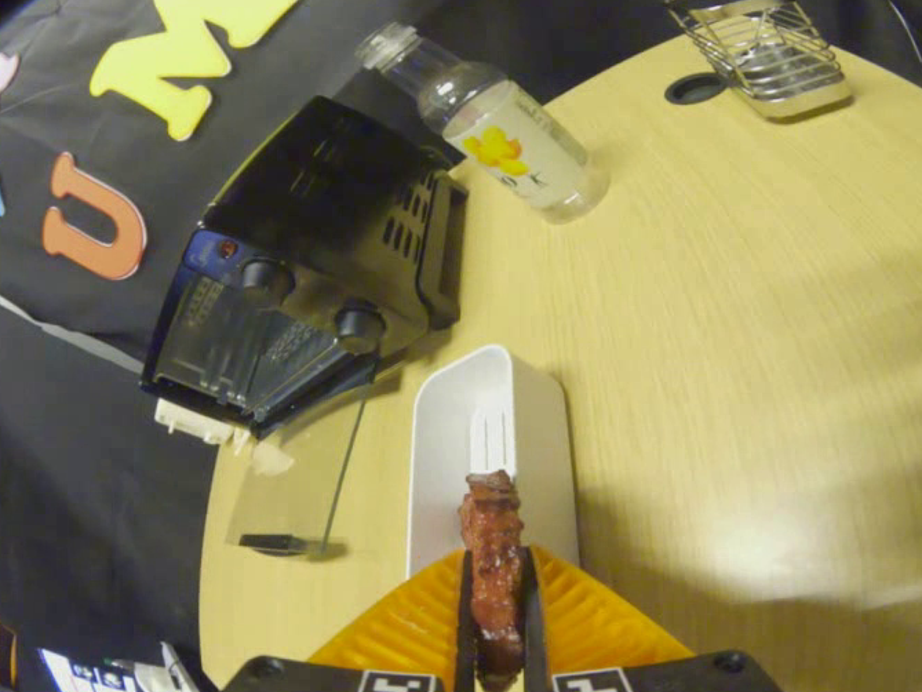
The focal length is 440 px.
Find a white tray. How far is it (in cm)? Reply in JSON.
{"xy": [445, 426], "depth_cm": 21.5}
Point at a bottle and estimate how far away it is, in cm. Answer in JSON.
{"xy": [495, 130], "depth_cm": 20.0}
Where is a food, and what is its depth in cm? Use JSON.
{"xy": [495, 564], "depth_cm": 10.6}
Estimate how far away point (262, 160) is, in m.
0.231
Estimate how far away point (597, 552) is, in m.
0.168
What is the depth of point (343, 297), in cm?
25.5
